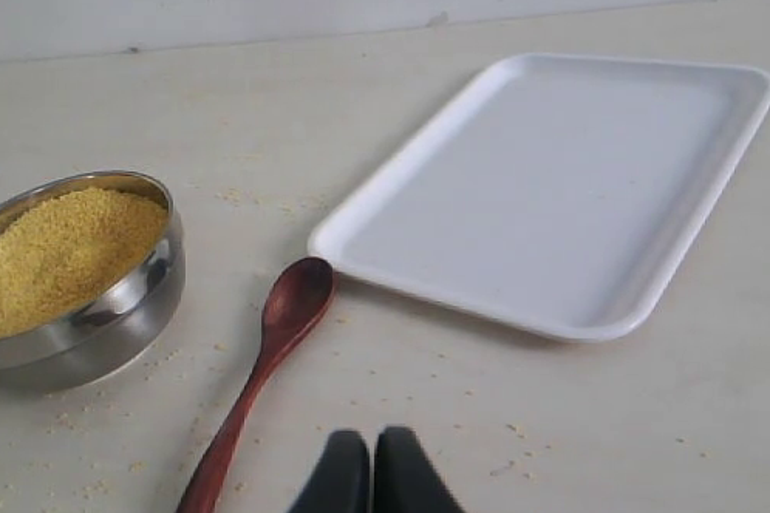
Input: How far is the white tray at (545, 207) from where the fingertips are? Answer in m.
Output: 0.335 metres
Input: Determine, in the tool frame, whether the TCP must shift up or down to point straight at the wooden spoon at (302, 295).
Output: down
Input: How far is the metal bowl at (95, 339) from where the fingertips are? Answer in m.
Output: 0.271 metres
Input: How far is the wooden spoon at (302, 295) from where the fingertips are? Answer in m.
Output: 0.290 metres
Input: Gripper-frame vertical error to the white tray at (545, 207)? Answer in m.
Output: down: 0.041 metres
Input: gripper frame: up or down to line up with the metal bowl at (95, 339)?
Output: down
